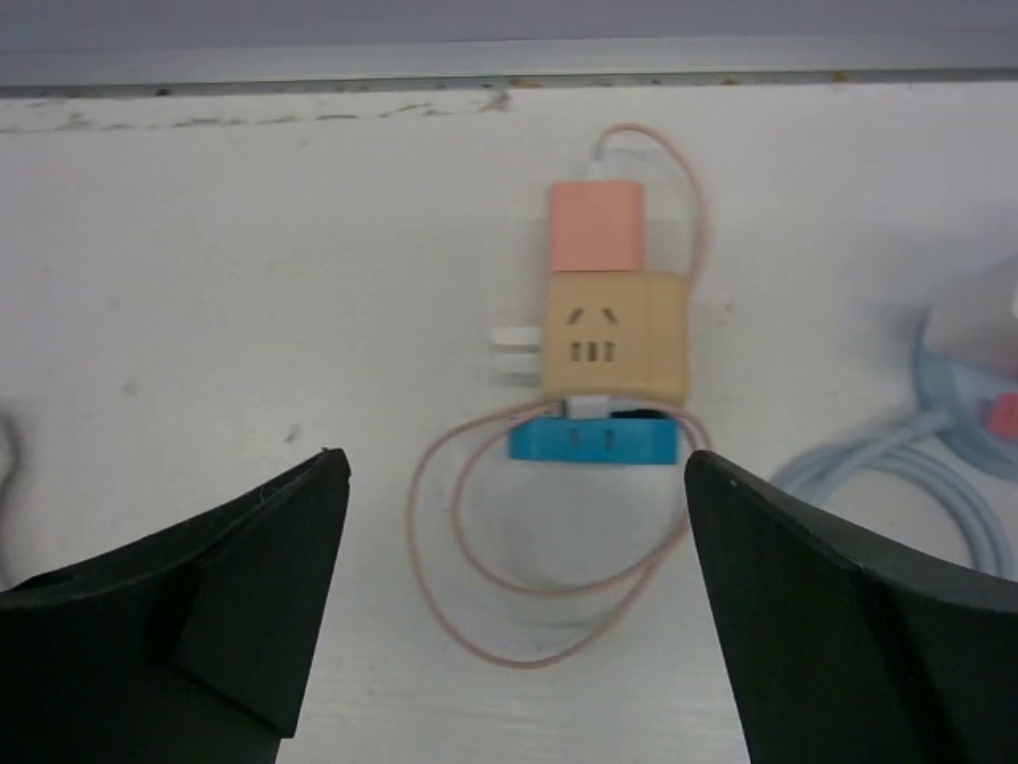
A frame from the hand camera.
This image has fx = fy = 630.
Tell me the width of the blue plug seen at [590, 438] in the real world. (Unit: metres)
0.015 metres
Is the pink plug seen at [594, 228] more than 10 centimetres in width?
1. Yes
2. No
2
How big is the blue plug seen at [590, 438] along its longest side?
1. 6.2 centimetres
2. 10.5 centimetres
1
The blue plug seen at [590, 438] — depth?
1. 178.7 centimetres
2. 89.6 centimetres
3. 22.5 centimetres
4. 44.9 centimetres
3
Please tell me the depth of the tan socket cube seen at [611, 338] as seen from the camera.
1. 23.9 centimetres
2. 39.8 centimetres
1
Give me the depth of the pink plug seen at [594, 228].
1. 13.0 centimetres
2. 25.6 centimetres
2
